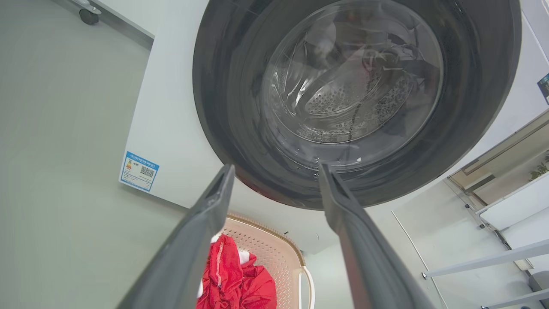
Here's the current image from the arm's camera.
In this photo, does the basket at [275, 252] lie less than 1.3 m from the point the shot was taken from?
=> yes
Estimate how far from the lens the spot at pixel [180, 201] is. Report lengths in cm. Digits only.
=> 53.7
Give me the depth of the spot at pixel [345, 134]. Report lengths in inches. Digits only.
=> 16.9
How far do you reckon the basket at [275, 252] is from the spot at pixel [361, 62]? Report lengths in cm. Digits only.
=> 45.6
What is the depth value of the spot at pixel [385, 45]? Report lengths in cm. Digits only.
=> 30.8
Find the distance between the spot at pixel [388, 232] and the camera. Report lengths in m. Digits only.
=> 1.243
